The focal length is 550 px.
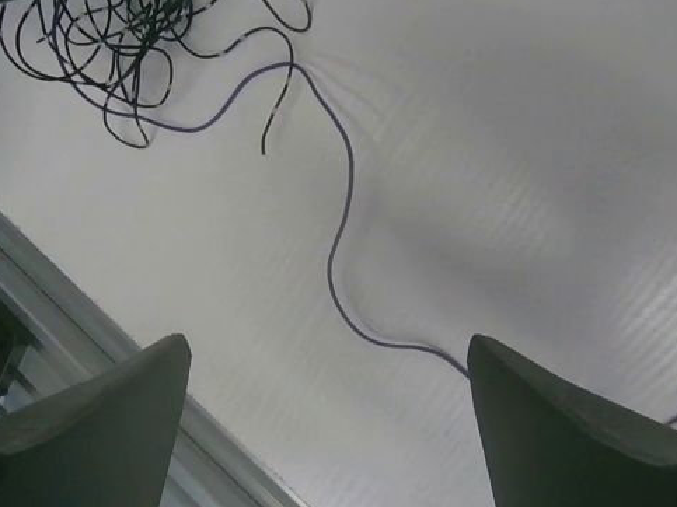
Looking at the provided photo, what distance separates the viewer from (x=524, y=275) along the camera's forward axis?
0.729ft

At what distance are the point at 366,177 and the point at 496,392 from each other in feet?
0.454

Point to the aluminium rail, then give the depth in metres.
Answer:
(35,328), 0.328 metres

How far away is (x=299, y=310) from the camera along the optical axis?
0.260 m

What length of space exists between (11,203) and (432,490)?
28.9 centimetres

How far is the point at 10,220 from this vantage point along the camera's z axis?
328 millimetres

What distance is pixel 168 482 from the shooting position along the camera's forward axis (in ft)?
0.976

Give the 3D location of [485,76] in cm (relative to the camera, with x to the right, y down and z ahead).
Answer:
(5.9, -7.1, 22.4)

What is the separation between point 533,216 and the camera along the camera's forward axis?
0.220 meters

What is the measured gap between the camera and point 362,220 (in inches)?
9.69

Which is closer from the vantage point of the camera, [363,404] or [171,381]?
[171,381]

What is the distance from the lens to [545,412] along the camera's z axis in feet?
0.315

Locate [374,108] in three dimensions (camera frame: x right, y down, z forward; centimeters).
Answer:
(1.6, -6.3, 24.1)

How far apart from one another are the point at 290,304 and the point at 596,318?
0.133m

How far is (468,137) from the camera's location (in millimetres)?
227

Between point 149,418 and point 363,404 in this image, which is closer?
point 149,418

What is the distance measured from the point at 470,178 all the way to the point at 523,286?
0.162ft

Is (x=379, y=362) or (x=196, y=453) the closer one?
(x=379, y=362)
